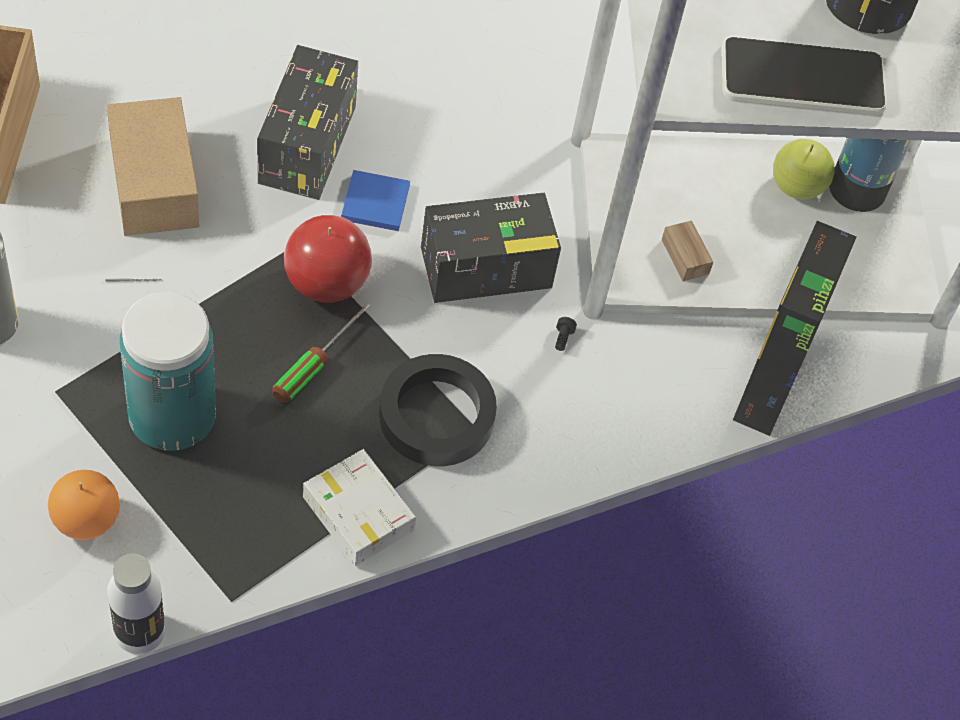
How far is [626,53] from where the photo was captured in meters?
2.03

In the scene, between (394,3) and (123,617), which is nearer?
(123,617)

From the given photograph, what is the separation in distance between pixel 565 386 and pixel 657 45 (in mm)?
400

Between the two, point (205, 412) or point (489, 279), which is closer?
point (205, 412)

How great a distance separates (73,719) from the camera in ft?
7.82

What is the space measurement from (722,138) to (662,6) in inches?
19.53

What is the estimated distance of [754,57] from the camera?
1.64 meters

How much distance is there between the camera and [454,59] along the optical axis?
2.00 metres

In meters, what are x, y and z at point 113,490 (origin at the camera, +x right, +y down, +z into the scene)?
(-0.318, 0.113, 1.642)

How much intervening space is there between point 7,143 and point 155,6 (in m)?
0.27

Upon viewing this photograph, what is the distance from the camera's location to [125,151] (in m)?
1.83

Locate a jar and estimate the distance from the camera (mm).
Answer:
[168, 371], 1604 mm

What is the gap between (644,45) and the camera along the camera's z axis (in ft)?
5.41

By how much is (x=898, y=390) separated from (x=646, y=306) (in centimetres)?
25.6

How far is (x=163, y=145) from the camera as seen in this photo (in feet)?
6.02

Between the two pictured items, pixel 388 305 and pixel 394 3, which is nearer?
pixel 388 305

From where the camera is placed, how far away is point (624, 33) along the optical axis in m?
2.05

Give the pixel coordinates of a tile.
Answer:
(375, 200)

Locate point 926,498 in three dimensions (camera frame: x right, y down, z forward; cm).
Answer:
(63.3, 19.6, 268.0)
